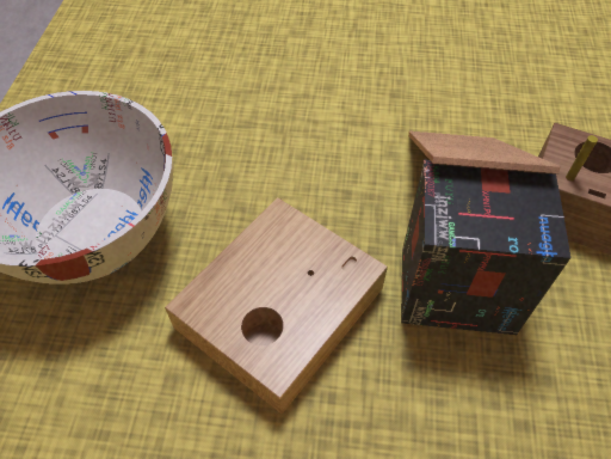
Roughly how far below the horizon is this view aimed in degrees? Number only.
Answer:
55
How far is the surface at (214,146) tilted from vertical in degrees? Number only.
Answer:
90
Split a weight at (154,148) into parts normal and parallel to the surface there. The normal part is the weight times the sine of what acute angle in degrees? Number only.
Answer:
17
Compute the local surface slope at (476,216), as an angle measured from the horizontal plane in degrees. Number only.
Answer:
0
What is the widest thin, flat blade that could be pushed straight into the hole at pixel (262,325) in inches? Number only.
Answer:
1
